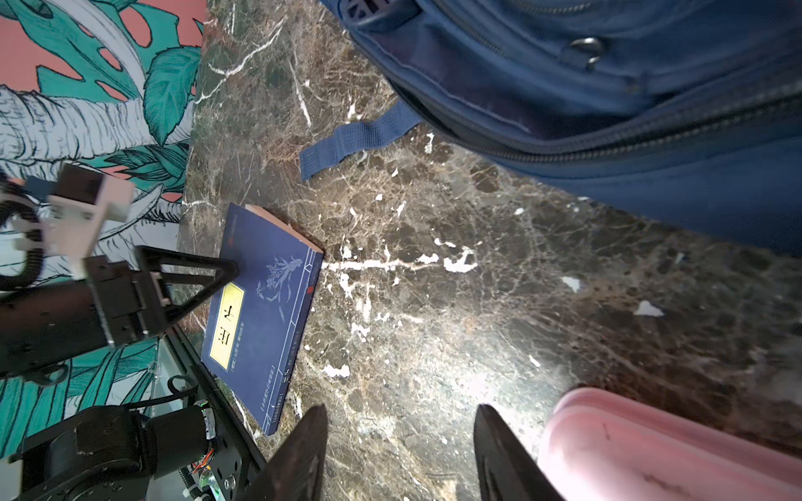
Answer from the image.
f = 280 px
**Needed: the hand-frame displacement taking the fingertips to the bag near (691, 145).
[A] right by 75 mm / down by 80 mm / forward by 13 mm
[B] right by 75 mm / up by 80 mm / forward by 13 mm
[C] left by 75 mm / up by 80 mm / forward by 13 mm
[D] left by 75 mm / down by 80 mm / forward by 13 mm**
B

**What left-right shift would put the TCP in line with the book?
[A] right by 136 mm
[B] left by 136 mm**
B

**Along the approach axis only, how far from the fingertips to the yellow label?
[A] 92 mm
[B] 190 mm
[C] 45 mm**
B

**Sideways adjustment for the yellow label?
[A] left by 188 mm
[B] right by 188 mm**
A

